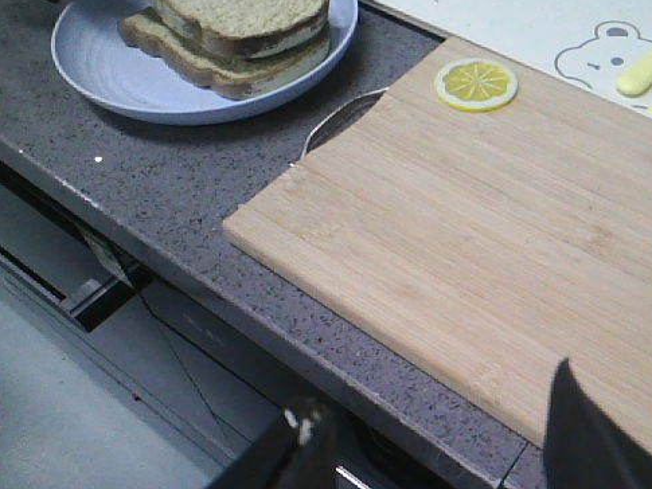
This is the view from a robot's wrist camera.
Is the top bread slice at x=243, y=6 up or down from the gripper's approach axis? It's up.
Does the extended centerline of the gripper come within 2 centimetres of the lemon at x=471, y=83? No
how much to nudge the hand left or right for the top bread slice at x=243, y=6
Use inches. 5.1 inches left.
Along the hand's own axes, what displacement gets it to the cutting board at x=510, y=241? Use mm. Shift 45 millimetres right, 53 millimetres down and 263 millimetres forward.
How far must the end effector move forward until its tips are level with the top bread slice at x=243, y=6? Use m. Still 0.395 metres.
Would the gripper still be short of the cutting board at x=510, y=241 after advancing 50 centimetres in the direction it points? No
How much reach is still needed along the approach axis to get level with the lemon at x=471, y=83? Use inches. About 14.9 inches.
